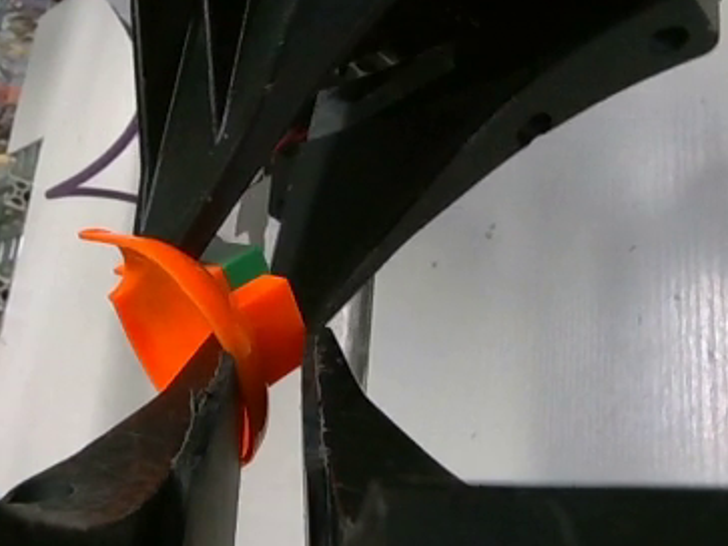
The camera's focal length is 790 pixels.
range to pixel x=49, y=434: 71.7 centimeters.
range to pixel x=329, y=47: 14.4 centimeters.
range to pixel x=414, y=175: 18.0 centimeters.
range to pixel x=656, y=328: 38.0 centimeters.
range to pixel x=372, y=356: 48.6 centimeters.
